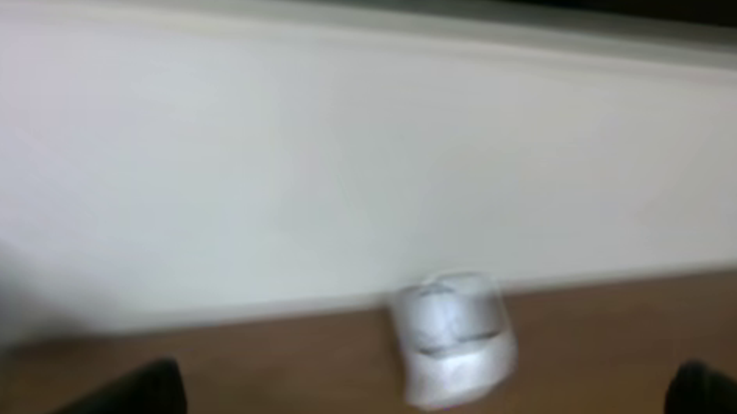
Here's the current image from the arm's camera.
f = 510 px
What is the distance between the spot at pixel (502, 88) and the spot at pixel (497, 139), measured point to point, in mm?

about 62mm

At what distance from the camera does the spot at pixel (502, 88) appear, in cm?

about 51.9cm

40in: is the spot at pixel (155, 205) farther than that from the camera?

no

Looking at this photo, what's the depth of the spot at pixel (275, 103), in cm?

about 48.1cm

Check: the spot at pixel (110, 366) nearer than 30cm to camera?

no

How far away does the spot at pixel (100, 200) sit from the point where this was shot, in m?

about 0.502m

